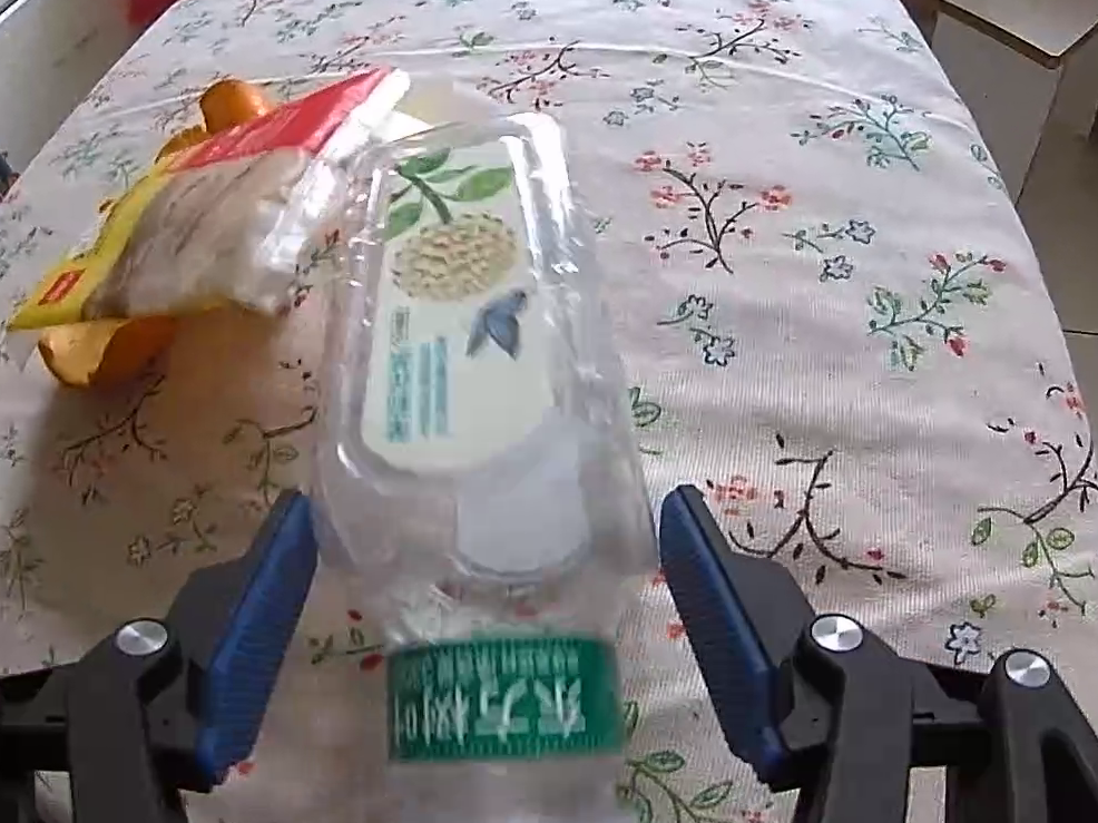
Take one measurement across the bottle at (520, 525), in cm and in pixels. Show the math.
Physical size ~ 5.0 cm
Edges: (337, 562), (647, 501)
Size in pixels = sqrt((647 - 337)**2 + (562 - 501)**2) = 316 px
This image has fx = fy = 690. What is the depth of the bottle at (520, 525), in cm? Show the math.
Depth = focal length * physical size / size in pixels = 690 * 5.0 / 316 = 10.9 cm
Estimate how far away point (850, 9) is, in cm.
25.9
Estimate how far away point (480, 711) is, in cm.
8.7
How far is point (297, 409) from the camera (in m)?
0.193
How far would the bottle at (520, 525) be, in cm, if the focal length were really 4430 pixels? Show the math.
Depth = focal length * physical size / size in pixels = 4430 * 5.0 / 316 = 70.1 cm
